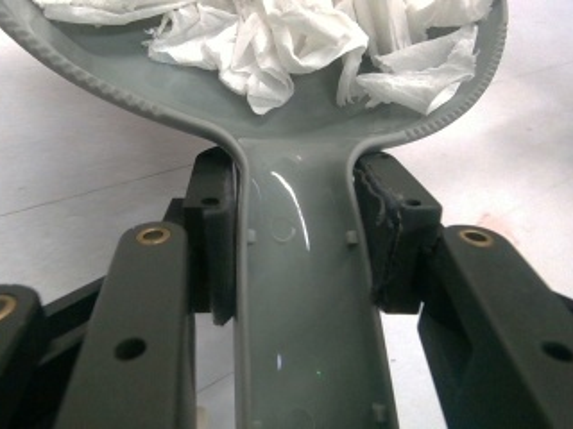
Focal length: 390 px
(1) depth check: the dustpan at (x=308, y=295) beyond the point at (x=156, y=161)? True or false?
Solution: false
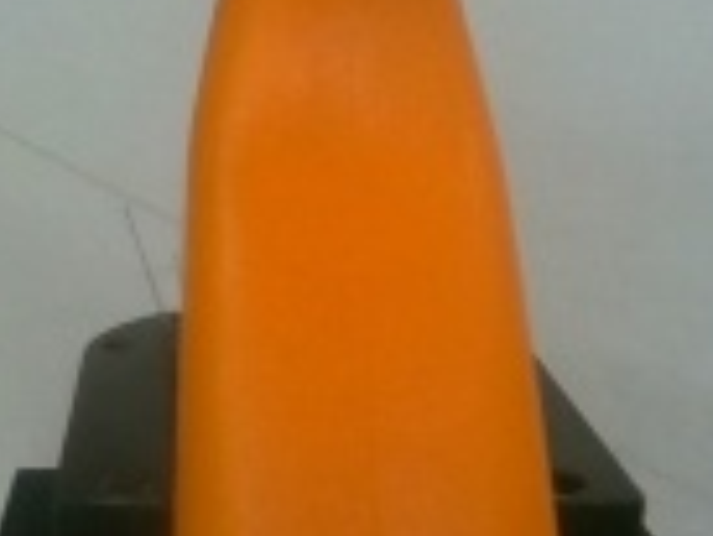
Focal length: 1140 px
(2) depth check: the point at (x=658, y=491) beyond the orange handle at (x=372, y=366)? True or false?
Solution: true
